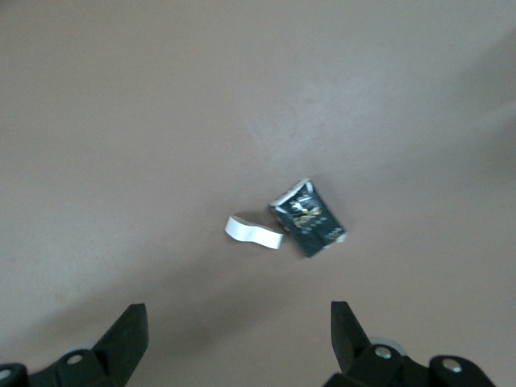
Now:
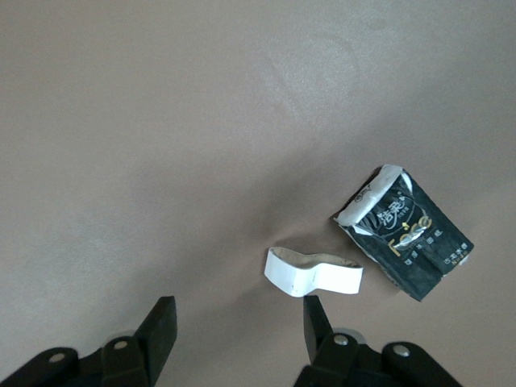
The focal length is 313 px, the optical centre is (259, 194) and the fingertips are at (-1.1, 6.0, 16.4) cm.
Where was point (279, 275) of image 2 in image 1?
[231, 228]
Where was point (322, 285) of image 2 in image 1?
[255, 239]
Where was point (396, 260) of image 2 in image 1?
[297, 230]
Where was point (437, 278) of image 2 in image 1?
[321, 246]
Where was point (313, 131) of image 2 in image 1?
[266, 153]
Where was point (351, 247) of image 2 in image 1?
[278, 223]
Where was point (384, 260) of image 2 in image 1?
[292, 230]
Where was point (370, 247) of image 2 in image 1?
[285, 221]
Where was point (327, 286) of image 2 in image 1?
[259, 241]
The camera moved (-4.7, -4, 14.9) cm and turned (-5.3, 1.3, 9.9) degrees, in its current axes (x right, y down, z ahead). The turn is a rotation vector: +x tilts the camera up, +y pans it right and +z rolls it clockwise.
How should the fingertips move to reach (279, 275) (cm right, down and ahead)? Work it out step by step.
In image 1: (231, 228)
Lens distortion: small
With the camera's turn undone = (231, 228) rotated by (5.3, -1.3, -9.9) degrees = (228, 204)
Disparity in y = 204 - 275 = -71 px
Pixels from centre = 204 - 194 = 10 px
Depth = (focal length * move down - pixels from centre * move ahead) / disparity = (313 * (-4) - 10 * 14.9) / (-71) = (-1252 - 149) / (-71) = -1401 / (-71) = 19.7 cm
Right of the camera = (x - centre x) * depth / focal length = (279 - 259) * 19.7 / 313 = 1.3 cm
Down from the camera = (y - centre y) * depth / focal length = (275 - 194) * 19.7 / 313 = 5.1 cm
From the fingertips = (right, down, depth) - fingertips = (1.3, 5.1, 19.7) - (-1.1, 6.0, 16.4) = (2.4, -0.9, 3.3) cm
If I closed now, would that point be between the fingertips? no
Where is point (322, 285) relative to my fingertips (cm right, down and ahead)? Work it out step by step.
In image 1: (255, 239)
Lens distortion: small
With the camera's turn undone = (255, 239) rotated by (5.3, -1.3, -9.9) degrees = (253, 211)
Disparity in y = 211 - 285 = -74 px
Pixels from centre = 211 - 194 = 17 px
Depth = (focal length * move down - pixels from centre * move ahead) / disparity = (313 * (-4) - 17 * 14.9) / (-74) = (-1252 - 253.3) / (-74) = -1505.3 / (-74) = 20.3 cm
Right of the camera = (x - centre x) * depth / focal length = (322 - 259) * 20.3 / 313 = 4.1 cm
Down from the camera = (y - centre y) * depth / focal length = (285 - 194) * 20.3 / 313 = 5.9 cm
From the fingertips = (right, down, depth) - fingertips = (4.1, 5.9, 20.3) - (-1.1, 6.0, 16.4) = (5.2, -0.1, 3.9) cm
If I closed now, would that point be between the fingertips? no
